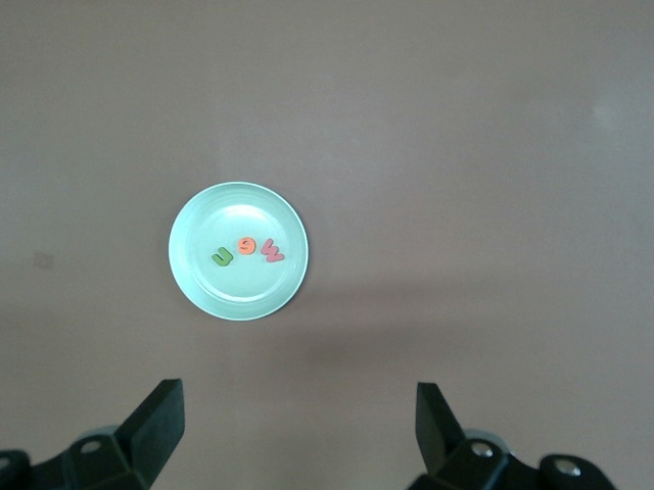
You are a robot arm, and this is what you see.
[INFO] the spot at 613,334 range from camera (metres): 0.586
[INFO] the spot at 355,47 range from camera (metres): 0.554
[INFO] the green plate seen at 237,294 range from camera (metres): 0.586
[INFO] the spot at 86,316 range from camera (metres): 0.600
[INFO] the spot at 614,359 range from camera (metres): 0.590
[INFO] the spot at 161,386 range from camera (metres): 0.140
